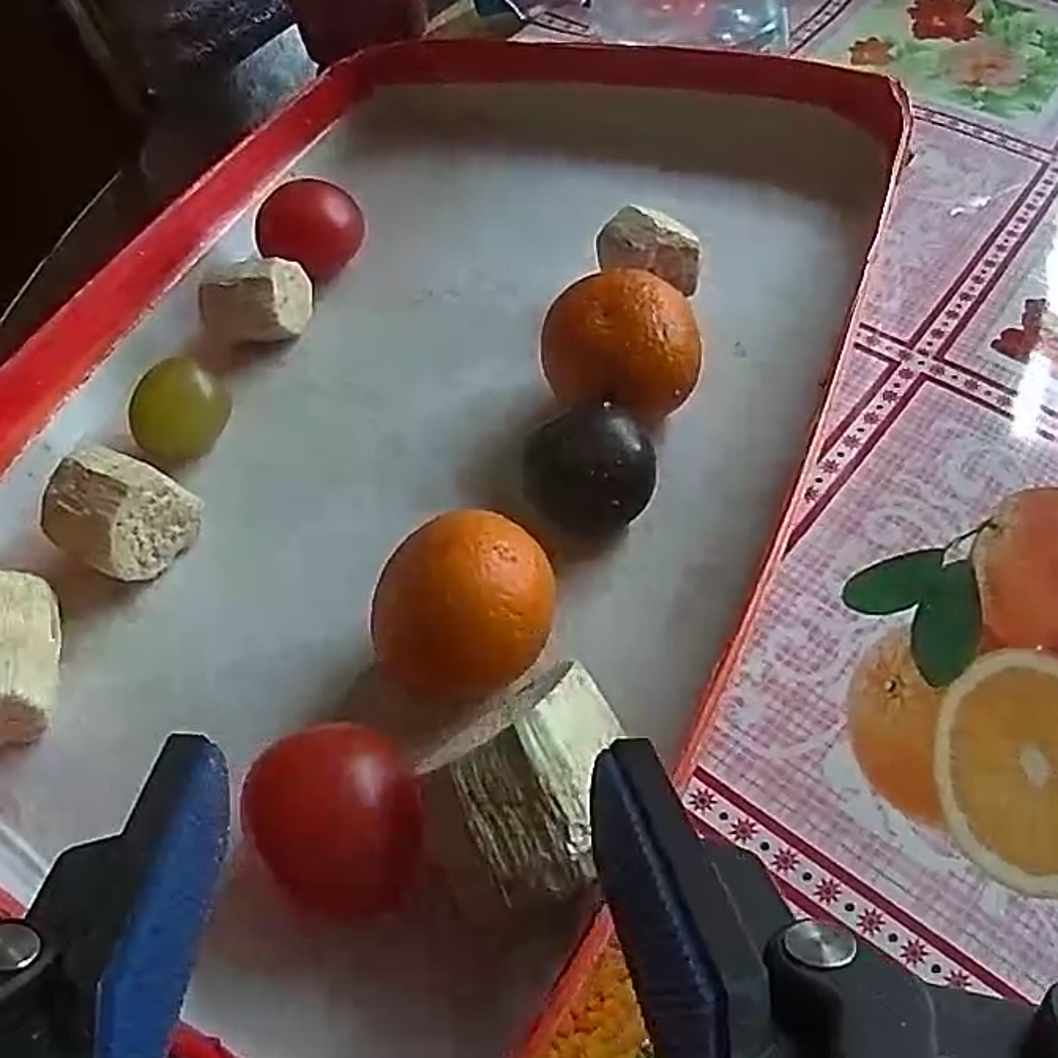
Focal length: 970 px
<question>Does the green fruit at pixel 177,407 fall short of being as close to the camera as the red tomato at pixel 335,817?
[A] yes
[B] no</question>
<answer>[A] yes</answer>
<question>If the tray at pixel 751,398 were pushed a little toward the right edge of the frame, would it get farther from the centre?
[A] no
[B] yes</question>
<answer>[B] yes</answer>
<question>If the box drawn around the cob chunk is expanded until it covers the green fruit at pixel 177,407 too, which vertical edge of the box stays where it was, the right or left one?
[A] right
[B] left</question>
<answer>[A] right</answer>
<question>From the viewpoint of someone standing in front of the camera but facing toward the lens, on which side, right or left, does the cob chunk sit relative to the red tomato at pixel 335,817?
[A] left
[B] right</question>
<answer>[A] left</answer>
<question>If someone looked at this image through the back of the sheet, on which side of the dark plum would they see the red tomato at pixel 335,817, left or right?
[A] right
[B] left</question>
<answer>[A] right</answer>
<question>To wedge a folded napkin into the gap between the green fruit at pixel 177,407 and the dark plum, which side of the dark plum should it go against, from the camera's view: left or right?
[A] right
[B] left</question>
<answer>[B] left</answer>
